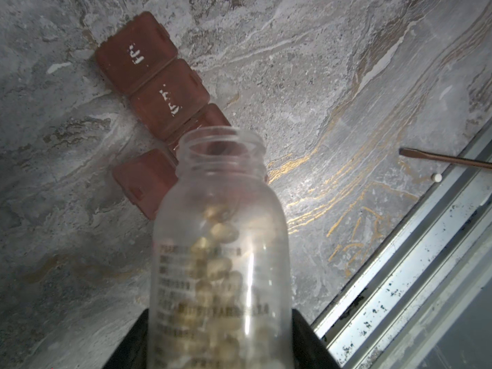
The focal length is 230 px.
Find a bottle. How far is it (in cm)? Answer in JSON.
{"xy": [220, 344], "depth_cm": 6.3}
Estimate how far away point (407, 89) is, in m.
0.174
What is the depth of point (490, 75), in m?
0.182
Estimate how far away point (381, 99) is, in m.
0.172
